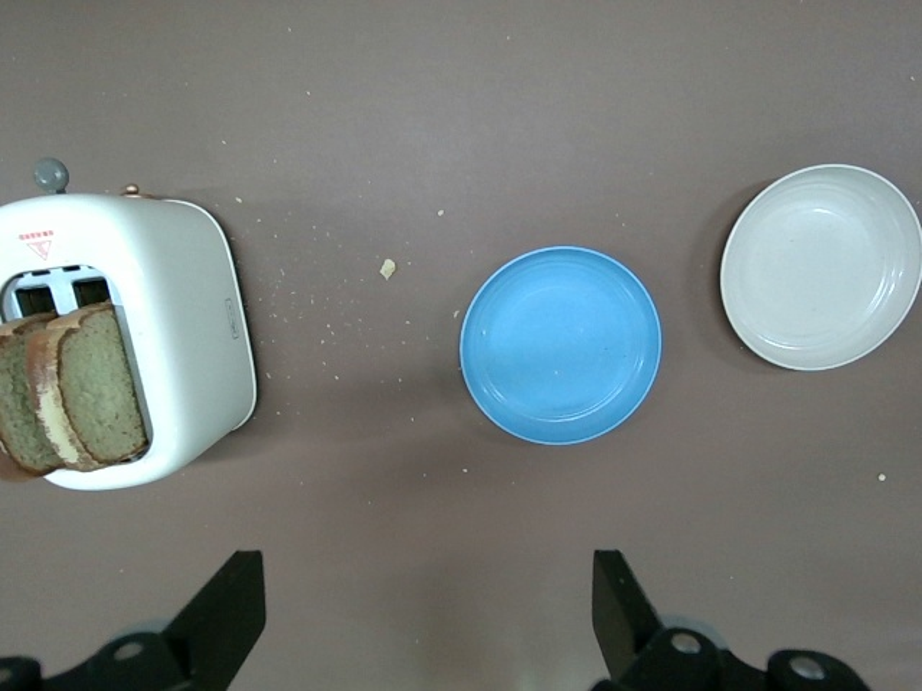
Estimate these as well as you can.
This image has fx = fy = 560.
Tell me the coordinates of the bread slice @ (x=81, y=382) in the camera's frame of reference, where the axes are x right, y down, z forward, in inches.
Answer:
(-9.9, 0.8, 14.2)
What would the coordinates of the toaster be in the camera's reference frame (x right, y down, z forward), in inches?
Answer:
(-9.1, -2.8, 16.0)
